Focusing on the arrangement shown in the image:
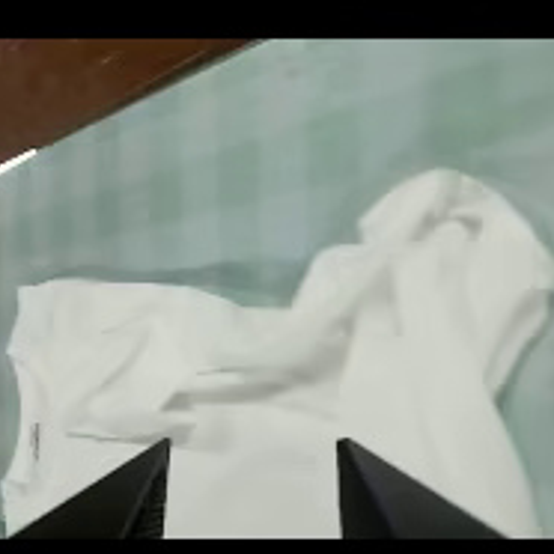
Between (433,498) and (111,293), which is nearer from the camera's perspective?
(433,498)

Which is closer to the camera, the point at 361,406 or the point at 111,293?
the point at 361,406

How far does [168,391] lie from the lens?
0.454 m

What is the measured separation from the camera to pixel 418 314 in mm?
343

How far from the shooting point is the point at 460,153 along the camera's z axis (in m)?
0.332

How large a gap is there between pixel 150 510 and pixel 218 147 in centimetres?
32.7

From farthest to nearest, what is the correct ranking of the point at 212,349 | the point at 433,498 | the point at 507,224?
the point at 212,349 → the point at 507,224 → the point at 433,498

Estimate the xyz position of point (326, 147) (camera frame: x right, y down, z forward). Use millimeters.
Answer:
(27, -72, 391)

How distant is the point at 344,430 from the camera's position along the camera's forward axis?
0.374 m

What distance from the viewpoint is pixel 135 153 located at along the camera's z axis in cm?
52.9

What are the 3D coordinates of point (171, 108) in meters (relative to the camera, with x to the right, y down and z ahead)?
(-0.076, -0.120, 0.496)

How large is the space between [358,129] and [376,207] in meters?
0.045

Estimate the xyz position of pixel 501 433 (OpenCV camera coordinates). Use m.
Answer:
(0.102, 0.071, 0.311)

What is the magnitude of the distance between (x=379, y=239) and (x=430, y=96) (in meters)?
0.073

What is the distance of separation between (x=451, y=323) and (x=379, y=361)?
1.86 inches

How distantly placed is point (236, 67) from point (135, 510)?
1.155 feet

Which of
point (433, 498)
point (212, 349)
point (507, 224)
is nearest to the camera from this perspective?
point (433, 498)

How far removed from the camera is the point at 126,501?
143mm

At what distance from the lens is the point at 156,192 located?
507 mm

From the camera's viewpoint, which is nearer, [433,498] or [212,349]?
[433,498]

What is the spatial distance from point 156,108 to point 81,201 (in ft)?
0.410

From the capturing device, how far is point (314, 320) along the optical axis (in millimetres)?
380

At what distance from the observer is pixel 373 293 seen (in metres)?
0.360
